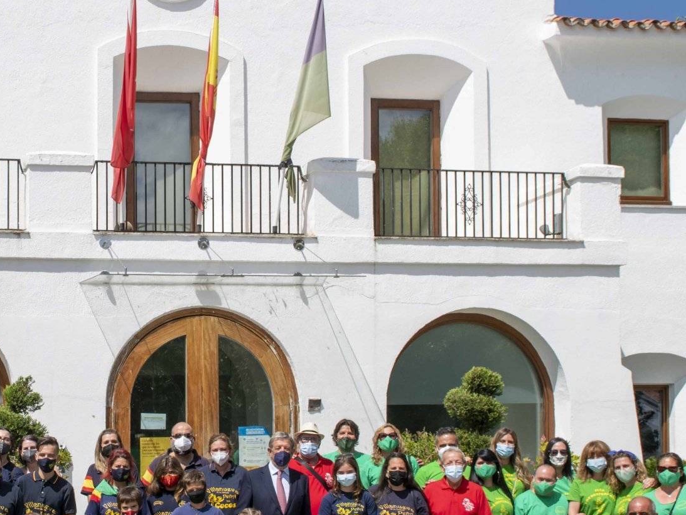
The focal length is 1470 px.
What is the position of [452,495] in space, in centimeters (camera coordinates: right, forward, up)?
(83, 1151, -183)

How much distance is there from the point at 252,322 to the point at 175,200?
7.52 feet

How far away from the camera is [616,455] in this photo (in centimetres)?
1224

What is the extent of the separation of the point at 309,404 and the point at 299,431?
74 centimetres

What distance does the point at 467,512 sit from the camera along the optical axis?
11.5 metres

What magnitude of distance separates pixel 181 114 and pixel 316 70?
2.47m

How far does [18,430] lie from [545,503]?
6006 millimetres

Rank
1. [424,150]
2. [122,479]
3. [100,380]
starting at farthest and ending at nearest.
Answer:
[424,150], [100,380], [122,479]

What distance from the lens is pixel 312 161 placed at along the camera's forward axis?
681 inches

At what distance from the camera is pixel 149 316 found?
16.6 metres

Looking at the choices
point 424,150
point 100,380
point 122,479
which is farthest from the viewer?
point 424,150

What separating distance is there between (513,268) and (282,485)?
261 inches

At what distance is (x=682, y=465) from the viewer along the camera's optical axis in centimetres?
1176

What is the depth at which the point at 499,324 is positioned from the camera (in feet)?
59.9

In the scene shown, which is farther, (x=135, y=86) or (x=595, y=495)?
(x=135, y=86)

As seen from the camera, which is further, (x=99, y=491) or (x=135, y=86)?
(x=135, y=86)

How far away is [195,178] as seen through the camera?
16910mm

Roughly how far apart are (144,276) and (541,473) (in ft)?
21.8

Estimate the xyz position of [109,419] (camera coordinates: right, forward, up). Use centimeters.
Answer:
(-262, 1643, -182)

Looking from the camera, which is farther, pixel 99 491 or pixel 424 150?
pixel 424 150

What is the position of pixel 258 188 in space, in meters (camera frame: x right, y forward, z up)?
(-1.04, 18.08, 0.86)

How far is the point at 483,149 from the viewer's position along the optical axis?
19.0 m

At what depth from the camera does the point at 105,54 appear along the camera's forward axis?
17888mm
